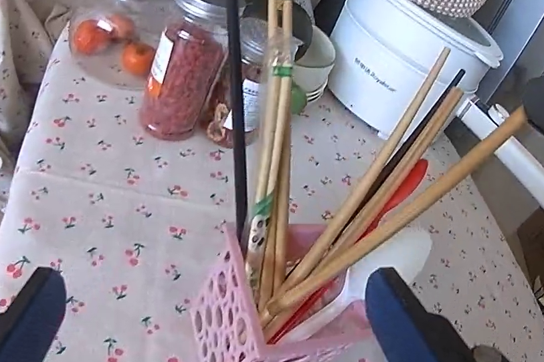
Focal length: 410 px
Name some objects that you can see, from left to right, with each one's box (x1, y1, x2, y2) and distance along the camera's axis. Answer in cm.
- orange fruit: [71, 19, 111, 55]; 41.7 cm
- orange fruit: [100, 14, 135, 41]; 39.4 cm
- orange fruit: [121, 41, 155, 77]; 42.6 cm
- jar with silver lid: [201, 21, 268, 149]; 39.5 cm
- white plastic spoon: [280, 229, 432, 345]; 19.7 cm
- wooden chopstick: [283, 47, 450, 291]; 21.5 cm

